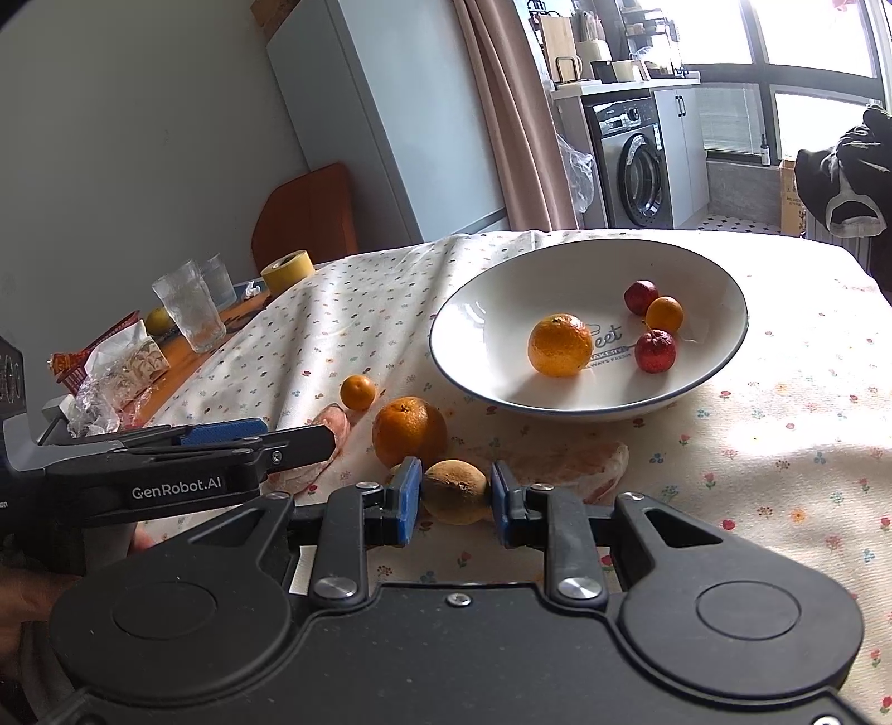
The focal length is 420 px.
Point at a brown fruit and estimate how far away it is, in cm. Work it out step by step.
Position in the image: (455, 491)
Endpoints: (455, 459), (455, 525)
Span in the image = 525 − 459 = 66 px
Physical span ≈ 2.0 cm
Depth = focal length × physical span ÷ span in the image = 420 × 2.0 ÷ 66 = 12.7 cm
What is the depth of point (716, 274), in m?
0.236
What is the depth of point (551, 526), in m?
0.078
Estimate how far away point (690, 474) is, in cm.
16.8
